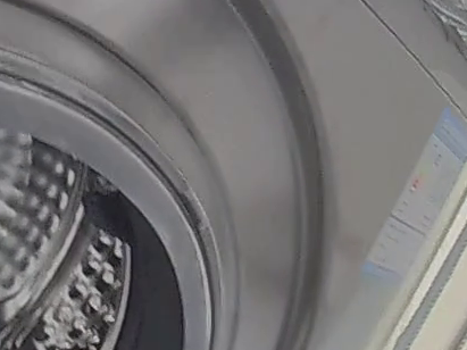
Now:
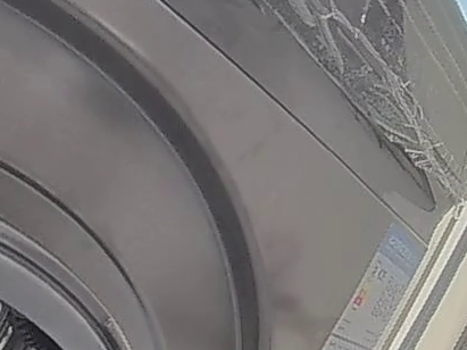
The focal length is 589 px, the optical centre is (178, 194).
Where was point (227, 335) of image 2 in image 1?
[294, 211]
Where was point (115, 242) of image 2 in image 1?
[190, 113]
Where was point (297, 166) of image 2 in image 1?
[358, 41]
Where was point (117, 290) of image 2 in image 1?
[192, 161]
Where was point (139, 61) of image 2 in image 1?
out of view
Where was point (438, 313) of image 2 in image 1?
out of view
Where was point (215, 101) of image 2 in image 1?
out of view
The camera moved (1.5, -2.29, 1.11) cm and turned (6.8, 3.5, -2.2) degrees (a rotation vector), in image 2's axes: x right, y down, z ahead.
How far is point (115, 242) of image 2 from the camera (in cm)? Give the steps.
In image 1: (190, 113)
Lens distortion: small
Corrected for the turn = (190, 113) rotated by (-6.8, -3.5, 2.2) degrees = (156, 183)
Shift in y = 183 − 242 = -59 px
Pixels from centre = 183 − 194 = -11 px
Depth = (focal length × move down − pixels from centre × move ahead) ÷ shift = (589 × (-2.29) − (-11) × 1.11) ÷ (-59) = (-1348.81 − (-12.21)) ÷ (-59) = -1336.6 ÷ (-59) = 22.7 cm
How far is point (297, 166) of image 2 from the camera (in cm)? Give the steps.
In image 1: (358, 41)
Lens distortion: too large to triangulate
Estimated depth ≈ 25.5 cm
